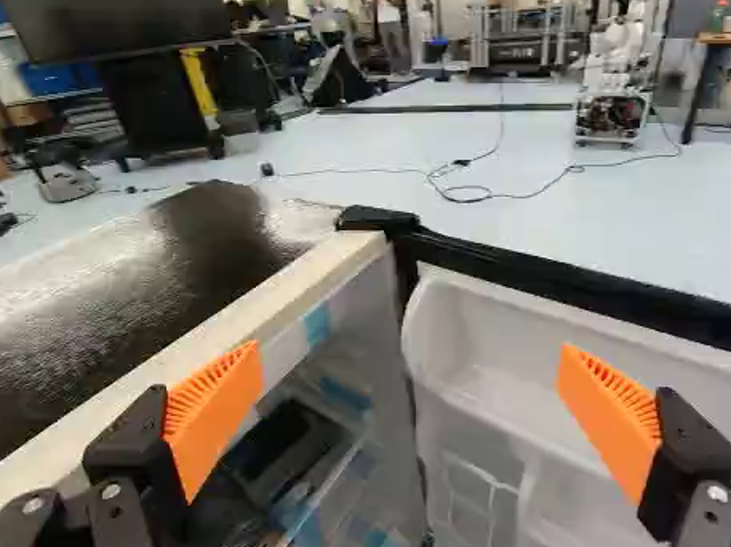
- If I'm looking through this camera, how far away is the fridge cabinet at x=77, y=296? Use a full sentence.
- The camera is separated from the fridge cabinet at x=77, y=296 by 0.417 metres.
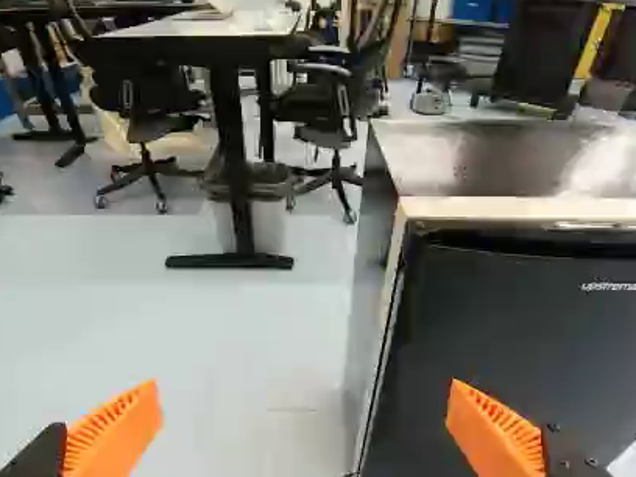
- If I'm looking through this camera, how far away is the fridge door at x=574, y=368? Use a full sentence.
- The camera is separated from the fridge door at x=574, y=368 by 0.499 metres.
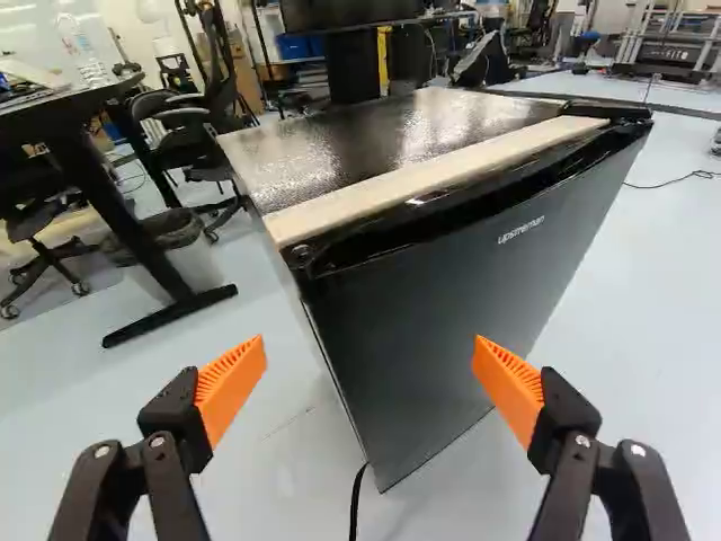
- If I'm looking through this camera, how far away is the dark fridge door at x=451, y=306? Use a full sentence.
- The camera is separated from the dark fridge door at x=451, y=306 by 0.306 metres.
